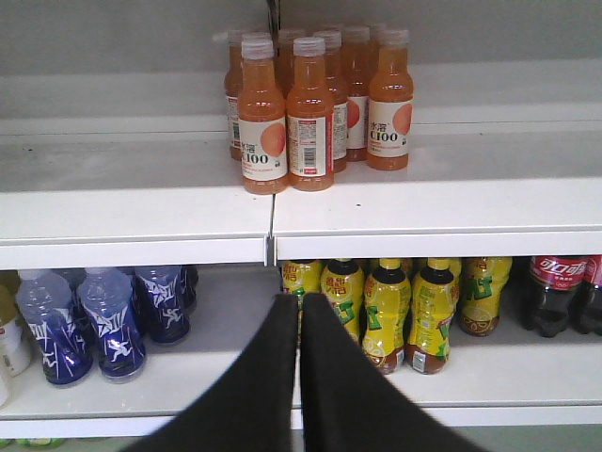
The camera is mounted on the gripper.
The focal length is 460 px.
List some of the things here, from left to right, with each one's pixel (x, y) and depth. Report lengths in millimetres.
dark blue bottle: [44, 298]; 661 mm
dark blue bottle: [105, 294]; 667 mm
dark blue bottle: [166, 316]; 783 mm
orange sauce bottle: [233, 77]; 702 mm
orange sauce bottle: [261, 103]; 587 mm
orange sauce bottle: [284, 61]; 615 mm
yellow bottle: [300, 277]; 718 mm
orange sauce bottle: [309, 103]; 593 mm
orange sauce bottle: [336, 83]; 634 mm
yellow bottle: [341, 280]; 688 mm
orange sauce bottle: [356, 40]; 669 mm
orange sauce bottle: [375, 28]; 674 mm
yellow bottle: [388, 289]; 665 mm
orange sauce bottle: [391, 89]; 656 mm
yellow bottle: [427, 349]; 701 mm
yellow bottle: [485, 278]; 741 mm
cola bottle: [552, 282]; 739 mm
cola bottle: [586, 306]; 767 mm

